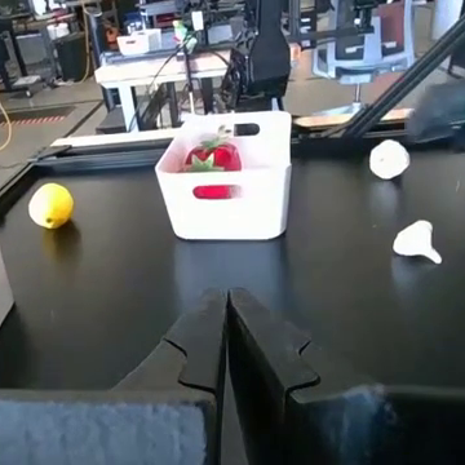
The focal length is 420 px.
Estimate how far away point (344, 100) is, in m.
2.927
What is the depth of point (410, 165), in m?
0.536
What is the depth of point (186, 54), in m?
1.606
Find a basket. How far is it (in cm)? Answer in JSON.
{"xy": [246, 217], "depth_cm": 42.3}
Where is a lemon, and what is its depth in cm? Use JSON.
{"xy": [51, 202], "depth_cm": 50.5}
